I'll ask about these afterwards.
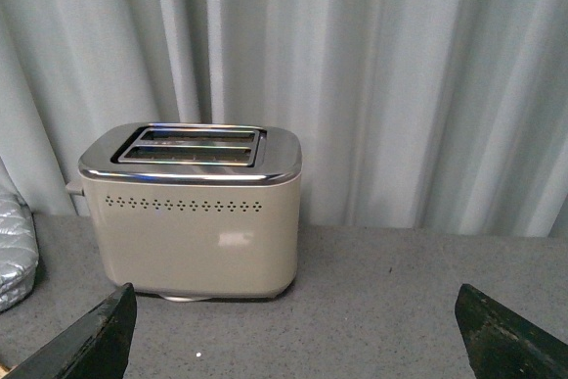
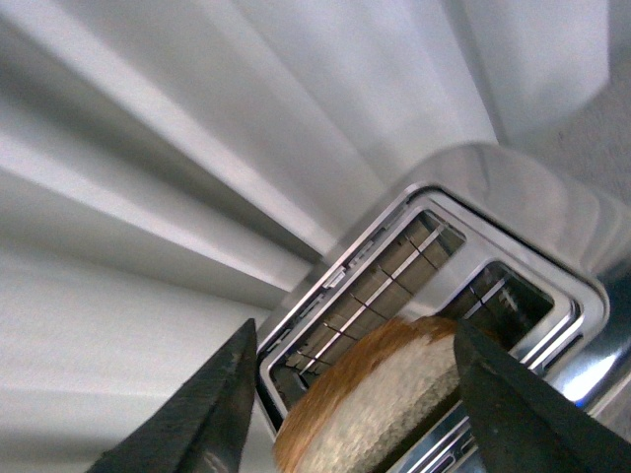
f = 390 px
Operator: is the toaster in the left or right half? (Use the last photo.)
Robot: Right
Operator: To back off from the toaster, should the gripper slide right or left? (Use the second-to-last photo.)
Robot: Right
